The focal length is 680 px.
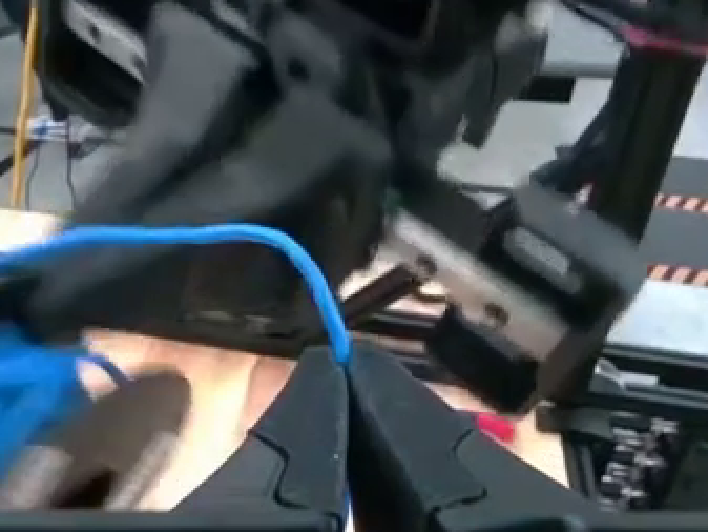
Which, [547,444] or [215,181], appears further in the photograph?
[547,444]

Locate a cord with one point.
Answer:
[234,236]

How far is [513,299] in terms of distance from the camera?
169 mm

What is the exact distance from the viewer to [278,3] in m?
0.179

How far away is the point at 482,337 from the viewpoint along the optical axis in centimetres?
19.4

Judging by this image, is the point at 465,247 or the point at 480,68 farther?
the point at 480,68

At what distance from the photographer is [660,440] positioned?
0.622 metres

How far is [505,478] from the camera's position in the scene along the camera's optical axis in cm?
6.5

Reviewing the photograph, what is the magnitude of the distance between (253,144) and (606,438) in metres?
0.485

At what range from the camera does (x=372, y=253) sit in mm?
179

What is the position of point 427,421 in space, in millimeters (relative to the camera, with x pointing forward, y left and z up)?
(77, -8, -17)

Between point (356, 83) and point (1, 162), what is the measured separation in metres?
2.535

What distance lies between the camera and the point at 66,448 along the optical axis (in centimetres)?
11.9

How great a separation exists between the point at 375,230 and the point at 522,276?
0.122 feet

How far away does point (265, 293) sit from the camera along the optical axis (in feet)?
0.568

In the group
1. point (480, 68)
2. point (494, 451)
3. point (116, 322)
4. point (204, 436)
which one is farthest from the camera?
point (204, 436)

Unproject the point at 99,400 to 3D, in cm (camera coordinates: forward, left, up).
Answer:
(12.5, 4.8, -2.6)

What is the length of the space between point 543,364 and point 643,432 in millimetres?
500
